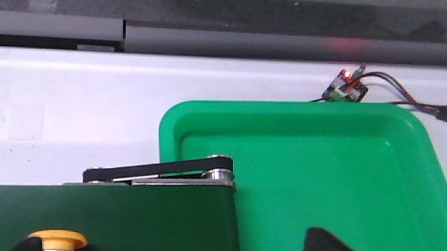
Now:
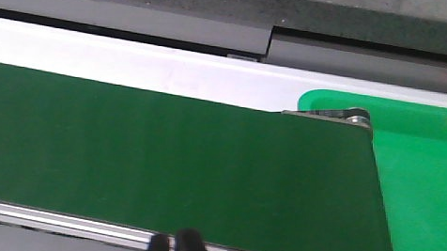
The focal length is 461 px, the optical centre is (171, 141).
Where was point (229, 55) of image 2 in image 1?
[80, 47]
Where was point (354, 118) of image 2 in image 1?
[216, 173]
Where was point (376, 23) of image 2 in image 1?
[239, 9]
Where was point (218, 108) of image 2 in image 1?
[53, 192]
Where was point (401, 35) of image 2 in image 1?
[269, 18]
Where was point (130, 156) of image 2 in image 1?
out of view
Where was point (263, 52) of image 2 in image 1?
[120, 39]
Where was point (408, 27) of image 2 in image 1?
[276, 10]
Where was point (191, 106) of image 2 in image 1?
[18, 197]
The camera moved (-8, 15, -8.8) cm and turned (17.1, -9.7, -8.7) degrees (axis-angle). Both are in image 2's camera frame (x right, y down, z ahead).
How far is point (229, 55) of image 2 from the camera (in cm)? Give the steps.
Match in image 1: (80, 47)
Lens distortion: small
Corrected for the turn = (80, 47) rotated by (-17.1, 9.7, 8.7) degrees = (165, 180)
Disparity in y = 180 - 55 = 125 px
Pixels from centre = 180 - 141 = 39 px
Depth = (focal length * move down - pixels from centre * move ahead) / disparity = (461 * 15 - 39 * (-8.8)) / 125 = (6915 - (-343.2)) / 125 = 7258.2 / 125 = 58.1 cm
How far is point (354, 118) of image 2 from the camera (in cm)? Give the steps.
Match in image 1: (216, 173)
Lens distortion: small
Corrected for the turn = (216, 173) rotated by (-17.1, 9.7, 8.7) degrees = (286, 336)
Disparity in y = 336 - 118 = 218 px
Pixels from centre = 336 - 141 = 195 px
Depth = (focal length * move down - pixels from centre * move ahead) / disparity = (461 * 15 - 195 * (-8.8)) / 218 = (6915 - (-1716)) / 218 = 8631 / 218 = 39.6 cm
